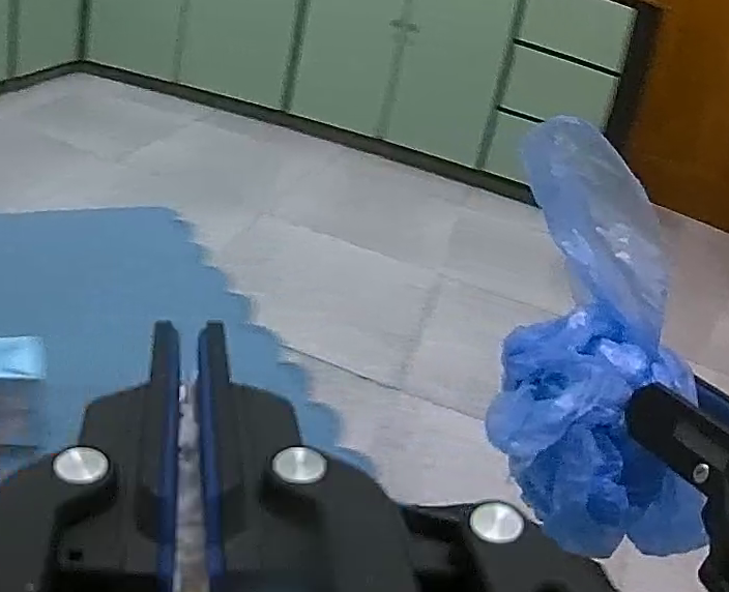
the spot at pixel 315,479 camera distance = 80 millimeters
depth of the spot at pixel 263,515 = 79 millimeters
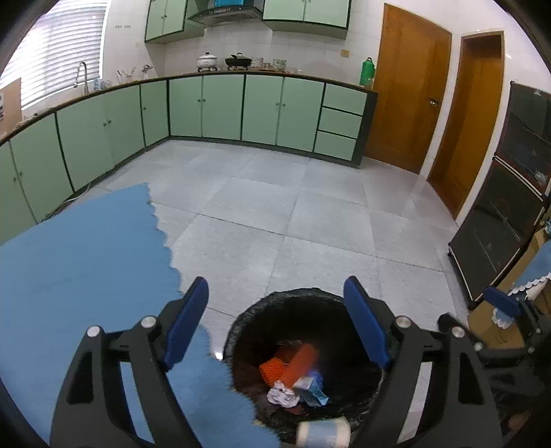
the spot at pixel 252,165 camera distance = 1676 millimeters
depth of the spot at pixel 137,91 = 1384 millimeters
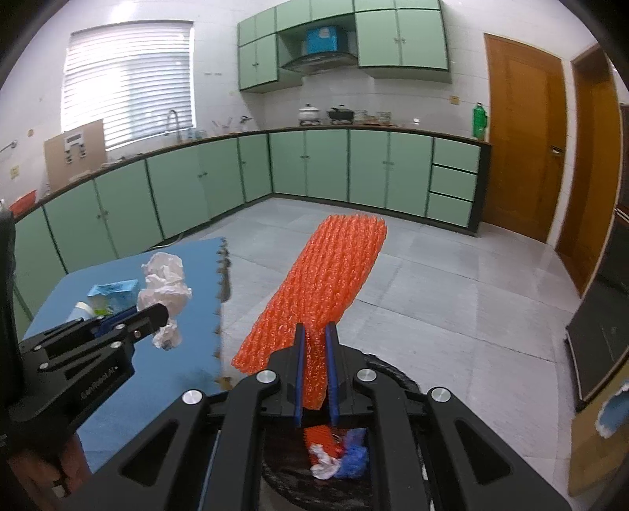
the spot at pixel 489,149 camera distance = 1304 millimeters
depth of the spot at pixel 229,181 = 2095 millimeters
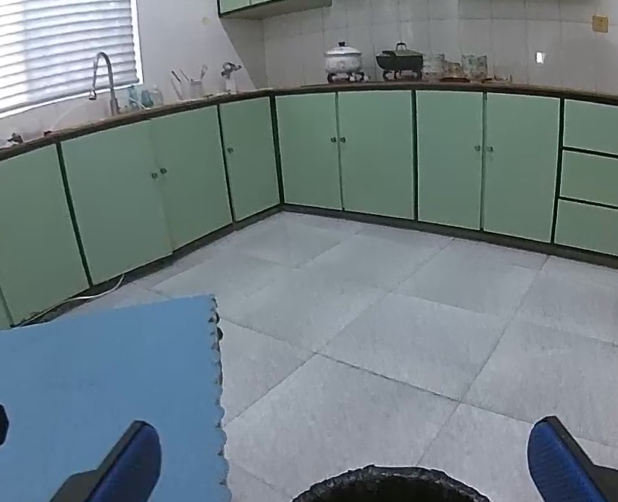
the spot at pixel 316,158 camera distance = 2680 millimeters
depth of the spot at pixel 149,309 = 703 millimeters
